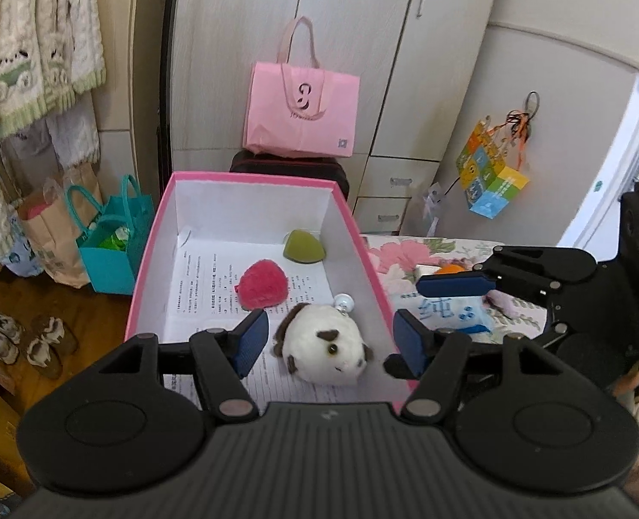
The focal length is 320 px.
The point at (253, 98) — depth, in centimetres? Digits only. 79
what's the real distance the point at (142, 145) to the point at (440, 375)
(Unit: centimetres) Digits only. 126
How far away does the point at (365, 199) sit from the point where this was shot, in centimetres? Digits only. 128
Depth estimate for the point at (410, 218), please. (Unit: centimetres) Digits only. 136
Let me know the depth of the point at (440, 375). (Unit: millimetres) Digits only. 73
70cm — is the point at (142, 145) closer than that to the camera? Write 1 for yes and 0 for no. 0
